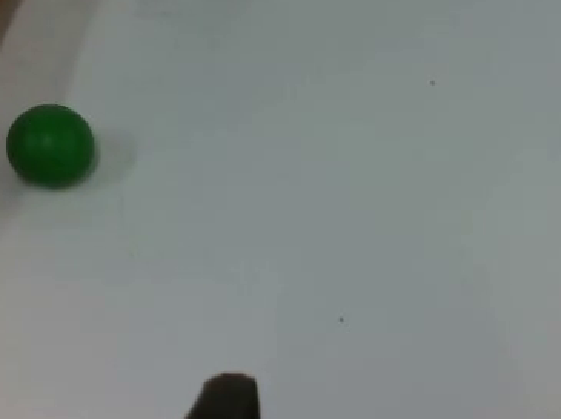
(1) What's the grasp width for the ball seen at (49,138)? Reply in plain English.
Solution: The estimated width of the ball seen at (49,138) is 4.5 cm.
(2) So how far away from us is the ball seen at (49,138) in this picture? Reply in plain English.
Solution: The ball seen at (49,138) lies at roughly 48.3 cm from the camera.
